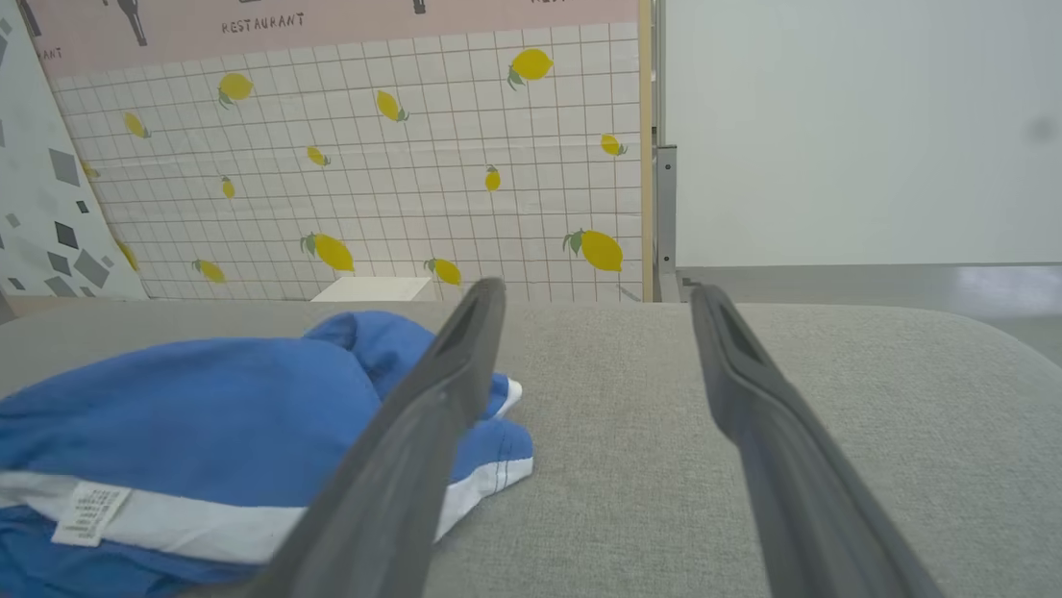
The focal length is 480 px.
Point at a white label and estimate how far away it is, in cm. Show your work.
Pixel: (95, 503)
Endpoints: (69, 544), (106, 484)
Size in the image = √((106 − 69)² + (544 − 484)²) = 70 px
Physical size ≈ 2.8 cm
Distance from the camera = focal length × physical size / size in the image = 480 × 2.8 / 70 = 19.2 cm
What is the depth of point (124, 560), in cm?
19.8
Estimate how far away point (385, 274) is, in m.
1.058
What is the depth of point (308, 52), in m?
0.878
